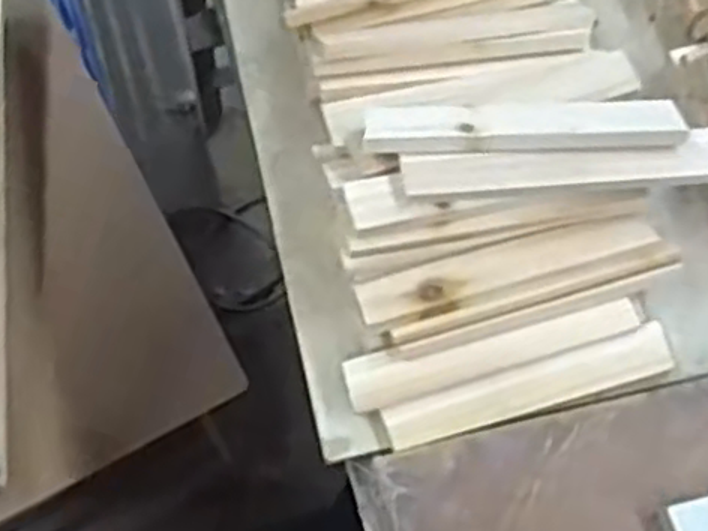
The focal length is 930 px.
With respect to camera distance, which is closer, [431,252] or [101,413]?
[431,252]

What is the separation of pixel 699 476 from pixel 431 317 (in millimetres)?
159

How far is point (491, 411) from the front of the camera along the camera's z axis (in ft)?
1.563

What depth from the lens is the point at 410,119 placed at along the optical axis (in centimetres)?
46.5

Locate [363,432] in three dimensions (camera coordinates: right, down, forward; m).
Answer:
(0.005, 0.087, 0.482)

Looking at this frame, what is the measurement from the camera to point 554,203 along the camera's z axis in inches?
18.48

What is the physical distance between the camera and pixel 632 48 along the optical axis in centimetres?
55.8

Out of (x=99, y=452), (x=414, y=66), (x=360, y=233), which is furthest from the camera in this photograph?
(x=99, y=452)

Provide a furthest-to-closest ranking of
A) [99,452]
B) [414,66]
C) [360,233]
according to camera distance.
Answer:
[99,452]
[414,66]
[360,233]

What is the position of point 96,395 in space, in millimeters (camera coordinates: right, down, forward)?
(-218, 110, 787)

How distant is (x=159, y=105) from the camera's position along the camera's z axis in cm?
134.6

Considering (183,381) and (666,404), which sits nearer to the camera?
(666,404)

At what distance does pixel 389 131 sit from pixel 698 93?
0.190m

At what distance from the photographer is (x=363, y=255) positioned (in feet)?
1.523

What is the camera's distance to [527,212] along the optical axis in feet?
1.536

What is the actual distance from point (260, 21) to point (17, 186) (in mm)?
368

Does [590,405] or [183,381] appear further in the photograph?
[183,381]

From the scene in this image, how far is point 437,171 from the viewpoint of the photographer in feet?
1.503

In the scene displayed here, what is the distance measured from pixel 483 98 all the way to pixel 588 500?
0.691 ft

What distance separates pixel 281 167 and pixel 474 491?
0.689 feet

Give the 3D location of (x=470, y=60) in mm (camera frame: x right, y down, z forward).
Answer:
(65, -114, 515)

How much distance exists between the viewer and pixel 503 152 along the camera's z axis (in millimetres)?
458

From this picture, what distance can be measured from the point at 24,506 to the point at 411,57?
47.9 cm
